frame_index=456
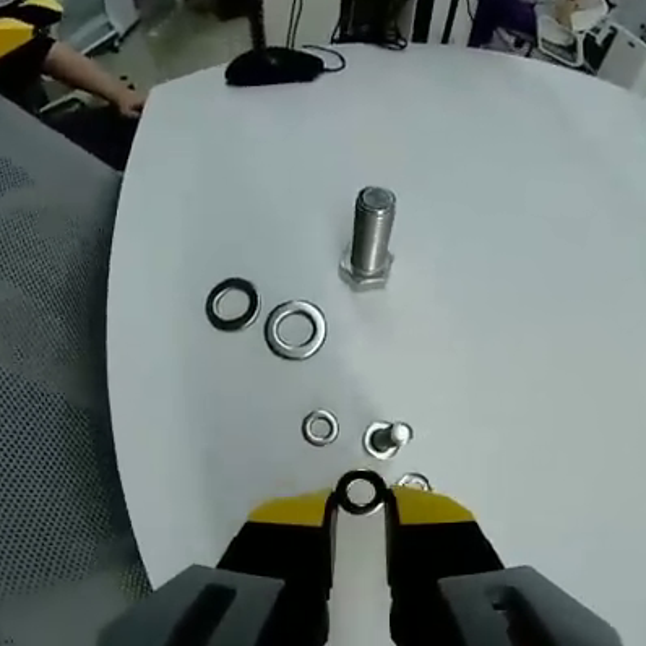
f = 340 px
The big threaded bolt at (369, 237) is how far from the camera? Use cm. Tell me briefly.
It's about 17.3cm away.
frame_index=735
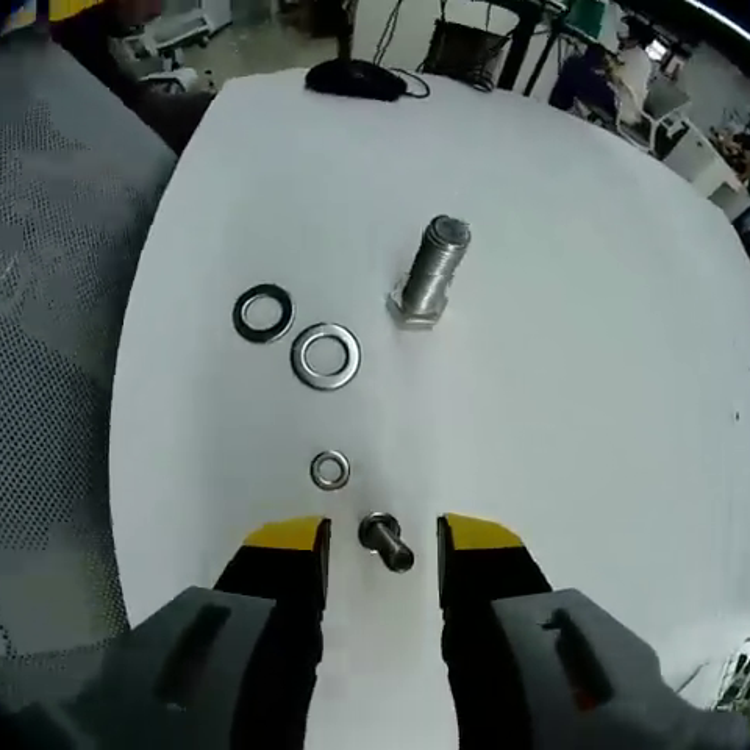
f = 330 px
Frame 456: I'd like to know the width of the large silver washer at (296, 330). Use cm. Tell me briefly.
3.7cm, roughly.
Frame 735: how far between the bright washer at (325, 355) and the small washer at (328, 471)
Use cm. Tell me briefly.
About 6.1cm apart.
